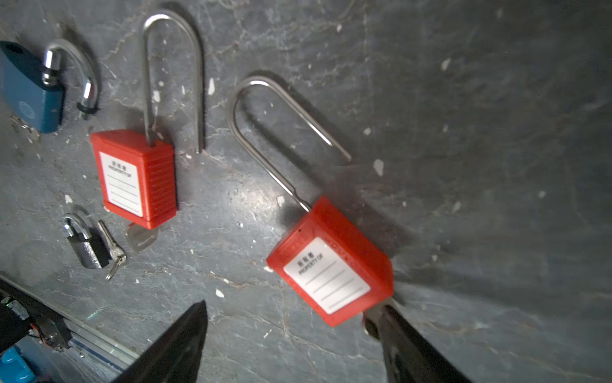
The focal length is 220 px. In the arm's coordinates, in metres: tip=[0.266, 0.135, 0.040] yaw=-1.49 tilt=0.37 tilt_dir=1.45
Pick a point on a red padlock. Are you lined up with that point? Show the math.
Red padlock: pixel (327, 265)
Going straight down, the gripper lands at: (300, 290)
Offset right in the picture ≈ 0.013 m
Offset up in the picture ≈ 0.019 m
Picture right, in the arm's axes = (cos(yaw), sin(yaw)) = (cos(-1.49), sin(-1.49)) = (0.081, -0.997)
Picture up, in the arm's axes = (-sin(yaw), cos(yaw)) = (0.997, 0.081)
Move = offset right * picture right + offset up * picture up = 0.013 * (0.081, -0.997) + 0.019 * (0.997, 0.081) = (0.020, -0.011) m
Target = tip + move = (0.266, 0.135) + (0.020, -0.011) = (0.286, 0.124) m
Length of the move = sqrt(0.020^2 + (-0.011)^2) = 0.023 m
Lined up (within 0.02 m)? 0.023 >= 0.02, so no
